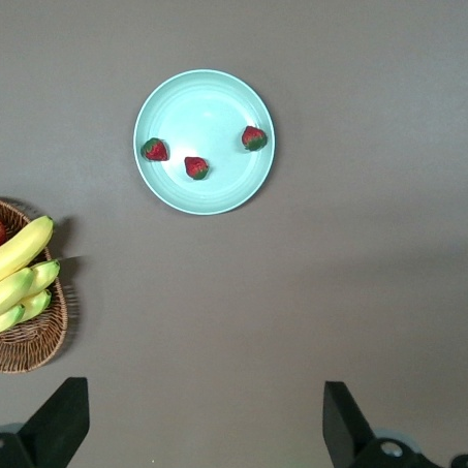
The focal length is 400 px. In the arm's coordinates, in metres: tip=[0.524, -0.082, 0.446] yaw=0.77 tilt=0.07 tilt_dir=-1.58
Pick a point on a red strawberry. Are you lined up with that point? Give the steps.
Red strawberry: pixel (197, 167)
Going straight down, the gripper lands at: (238, 253)
Offset right in the picture ≈ -0.054 m
Offset up in the picture ≈ 0.126 m
Picture right, in the arm's axes = (cos(yaw), sin(yaw)) = (cos(0.77), sin(0.77)) = (0.718, 0.696)
Picture up, in the arm's axes = (-sin(yaw), cos(yaw)) = (-0.696, 0.718)
Move = offset right · picture right + offset up · picture up = -0.054 · (0.718, 0.696) + 0.126 · (-0.696, 0.718) = (-0.126, 0.053) m
Target = tip + move = (0.524, -0.082) + (-0.126, 0.053) = (0.398, -0.029) m
Length of the move = √((-0.126)² + 0.053²) = 0.137 m
Lined up (within 0.02 m)? 0.137 ≥ 0.02, so no
